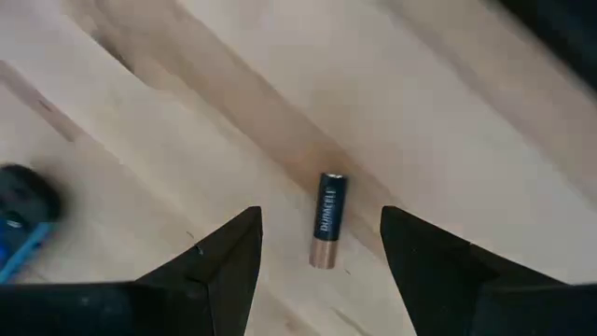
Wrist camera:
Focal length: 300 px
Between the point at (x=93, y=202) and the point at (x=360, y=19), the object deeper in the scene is the point at (x=93, y=202).
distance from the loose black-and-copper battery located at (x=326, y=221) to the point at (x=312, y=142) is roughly 0.042 meters
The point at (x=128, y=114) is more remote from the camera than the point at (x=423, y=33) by 0.021 meters.
